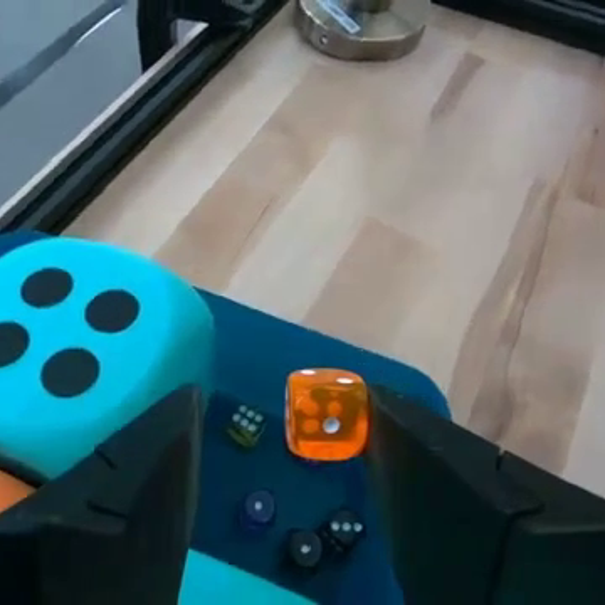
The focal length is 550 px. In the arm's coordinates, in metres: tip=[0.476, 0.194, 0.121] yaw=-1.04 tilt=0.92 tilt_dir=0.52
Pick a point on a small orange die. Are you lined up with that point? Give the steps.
Small orange die: at (326, 414)
Where the gripper would land if lowered straight down: (283, 402)
Gap right in the image: about 0.007 m
Gap up in the image: about -0.006 m
Image right, in the arm's axes = (cos(yaw), sin(yaw)) = (cos(-1.04), sin(-1.04)) = (0.506, -0.862)
Image up, in the arm's axes = (-sin(yaw), cos(yaw)) = (0.862, 0.506)
Move = gap right * image right + gap up * image up = 0.007 * (0.506, -0.862) + (-0.006) * (0.862, 0.506) = (-0.002, -0.009) m
Goal = tip + move = (0.476, 0.194) + (-0.002, -0.009) = (0.474, 0.185) m
Length of the move = sqrt((-0.002)^2 + (-0.009)^2) = 0.009 m
Lined up (within 0.02 m)? 0.009 < 0.02, so yes
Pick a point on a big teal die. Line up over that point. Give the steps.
Big teal die: at (73, 336)
Where the gripper would land if lowered straight down: (283, 402)
Gap right in the image: about -0.060 m
Gap up in the image: about 0.041 m
Image right, in the arm's axes = (cos(yaw), sin(yaw)) = (cos(-1.04), sin(-1.04)) = (0.506, -0.862)
Image up, in the arm's axes = (-sin(yaw), cos(yaw)) = (0.862, 0.506)
Move = gap right * image right + gap up * image up = -0.060 * (0.506, -0.862) + 0.041 * (0.862, 0.506) = (0.005, 0.072) m
Goal = tip + move = (0.476, 0.194) + (0.005, 0.072) = (0.481, 0.266) m
Length of the move = sqrt(0.005^2 + 0.072^2) = 0.072 m
Lined up already (within 0.02 m)? 0.072 >= 0.02, so no
